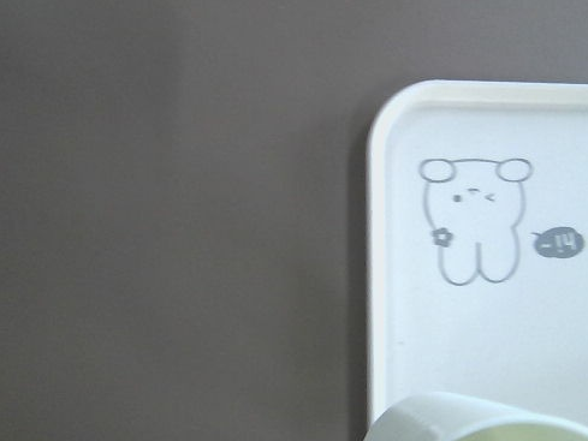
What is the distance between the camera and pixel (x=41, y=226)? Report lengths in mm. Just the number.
247
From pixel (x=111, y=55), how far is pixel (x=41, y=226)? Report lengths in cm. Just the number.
8.2
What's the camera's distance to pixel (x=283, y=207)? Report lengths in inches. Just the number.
10.3
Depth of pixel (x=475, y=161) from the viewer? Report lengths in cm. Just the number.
27.6
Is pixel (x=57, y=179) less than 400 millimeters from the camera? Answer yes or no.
yes
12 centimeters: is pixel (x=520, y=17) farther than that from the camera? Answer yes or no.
yes
